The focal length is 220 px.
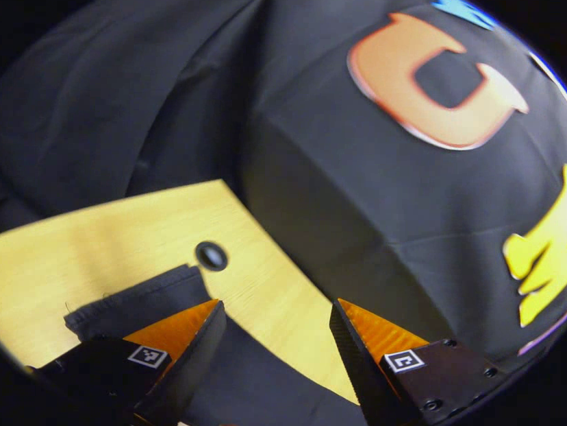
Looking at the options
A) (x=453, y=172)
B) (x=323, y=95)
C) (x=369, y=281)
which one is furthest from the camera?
(x=369, y=281)

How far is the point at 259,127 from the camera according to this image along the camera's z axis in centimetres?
35.4

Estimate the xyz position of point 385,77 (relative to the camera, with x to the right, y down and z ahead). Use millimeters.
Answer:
(155, -236, 248)

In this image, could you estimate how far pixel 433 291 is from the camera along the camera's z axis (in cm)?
29.4

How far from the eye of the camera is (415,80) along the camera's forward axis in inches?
9.10

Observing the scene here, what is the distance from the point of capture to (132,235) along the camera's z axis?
0.239 metres

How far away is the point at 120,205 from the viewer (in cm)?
25.2

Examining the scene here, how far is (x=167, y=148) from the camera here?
46.7 centimetres

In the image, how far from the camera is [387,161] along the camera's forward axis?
0.284 metres

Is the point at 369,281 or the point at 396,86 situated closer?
the point at 396,86

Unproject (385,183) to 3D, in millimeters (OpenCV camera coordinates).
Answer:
(150, -50, 294)

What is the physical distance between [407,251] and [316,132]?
25.4 centimetres

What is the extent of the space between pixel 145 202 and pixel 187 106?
27.1cm

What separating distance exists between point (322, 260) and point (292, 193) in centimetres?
14.8

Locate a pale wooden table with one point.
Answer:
[74, 255]

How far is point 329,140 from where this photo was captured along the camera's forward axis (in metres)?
0.311

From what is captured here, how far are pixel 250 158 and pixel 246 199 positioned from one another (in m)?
0.098

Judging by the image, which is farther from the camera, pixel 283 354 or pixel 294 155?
pixel 294 155
